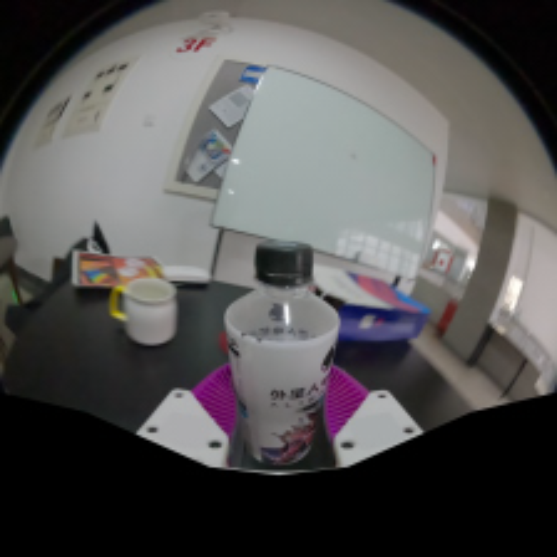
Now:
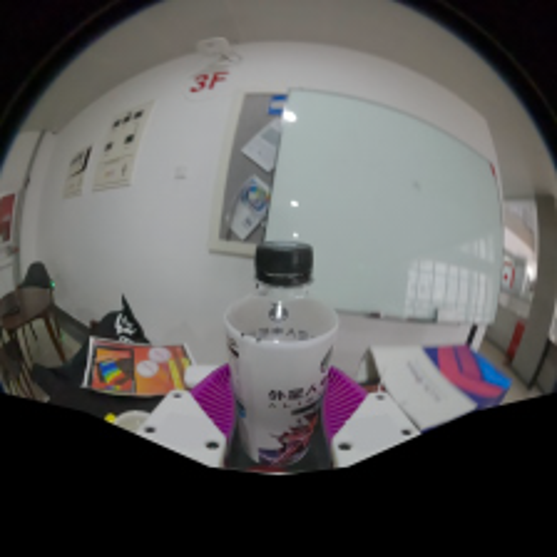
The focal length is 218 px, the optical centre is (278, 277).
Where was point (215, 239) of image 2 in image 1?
[170, 181]
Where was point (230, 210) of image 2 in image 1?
[189, 156]
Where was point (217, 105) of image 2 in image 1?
[197, 66]
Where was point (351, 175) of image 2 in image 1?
[301, 140]
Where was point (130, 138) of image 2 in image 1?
[109, 87]
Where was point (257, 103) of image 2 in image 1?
[233, 69]
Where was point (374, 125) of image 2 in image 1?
[330, 106]
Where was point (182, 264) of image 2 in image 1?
[137, 203]
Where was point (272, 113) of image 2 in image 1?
[244, 80]
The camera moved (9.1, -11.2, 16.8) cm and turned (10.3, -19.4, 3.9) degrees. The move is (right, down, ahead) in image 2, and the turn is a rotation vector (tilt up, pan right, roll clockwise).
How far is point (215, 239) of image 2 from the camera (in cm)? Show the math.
Same point in image 1: (170, 181)
Lens distortion: too large to triangulate
Depth by eye ≈ 113.9 cm
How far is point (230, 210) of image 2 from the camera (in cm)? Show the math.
Same point in image 1: (189, 156)
Lens distortion: too large to triangulate
Depth by eye ≈ 110.5 cm
